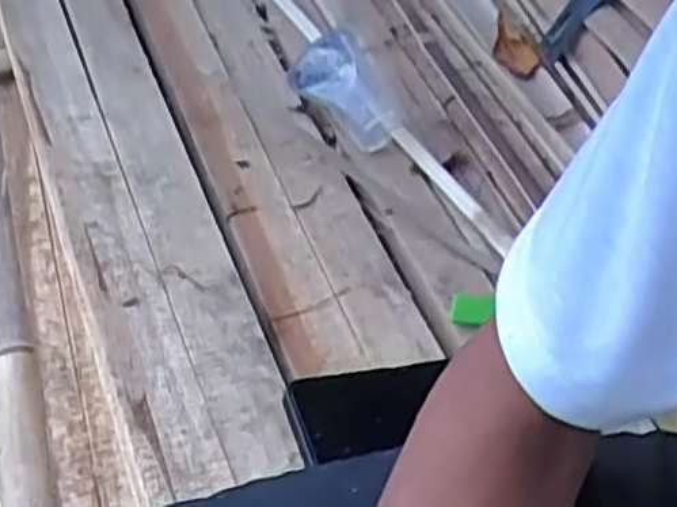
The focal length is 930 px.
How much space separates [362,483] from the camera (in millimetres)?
435

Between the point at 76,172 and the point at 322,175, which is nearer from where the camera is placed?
the point at 76,172

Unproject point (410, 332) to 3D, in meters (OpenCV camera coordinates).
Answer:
(0.048, 0.053, 0.626)

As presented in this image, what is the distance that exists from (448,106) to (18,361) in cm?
41.0

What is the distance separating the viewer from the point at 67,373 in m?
0.671

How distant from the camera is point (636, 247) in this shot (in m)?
0.304

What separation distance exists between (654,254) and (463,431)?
107mm

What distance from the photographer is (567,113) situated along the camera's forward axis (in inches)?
31.29

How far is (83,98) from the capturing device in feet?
2.340

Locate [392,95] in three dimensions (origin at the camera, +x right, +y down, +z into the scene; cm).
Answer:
(4.5, -13.0, 76.7)

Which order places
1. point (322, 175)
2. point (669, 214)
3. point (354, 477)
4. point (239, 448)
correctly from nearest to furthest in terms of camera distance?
point (669, 214) → point (354, 477) → point (239, 448) → point (322, 175)

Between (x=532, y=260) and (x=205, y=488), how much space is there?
0.259 meters

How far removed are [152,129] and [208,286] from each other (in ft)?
0.474

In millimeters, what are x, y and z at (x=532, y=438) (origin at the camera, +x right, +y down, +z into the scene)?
(74, 70, 354)

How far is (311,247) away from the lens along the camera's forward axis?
2.188 ft

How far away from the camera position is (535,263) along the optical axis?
34.1 centimetres

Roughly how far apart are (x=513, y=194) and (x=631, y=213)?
440mm

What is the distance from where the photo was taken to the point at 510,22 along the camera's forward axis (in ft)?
2.802

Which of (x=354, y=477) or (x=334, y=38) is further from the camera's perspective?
(x=334, y=38)

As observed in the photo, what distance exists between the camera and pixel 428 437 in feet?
1.216

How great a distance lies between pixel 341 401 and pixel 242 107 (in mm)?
271

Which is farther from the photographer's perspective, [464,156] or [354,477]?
[464,156]

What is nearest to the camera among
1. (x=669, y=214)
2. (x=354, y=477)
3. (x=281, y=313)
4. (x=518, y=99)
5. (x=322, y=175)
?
(x=669, y=214)
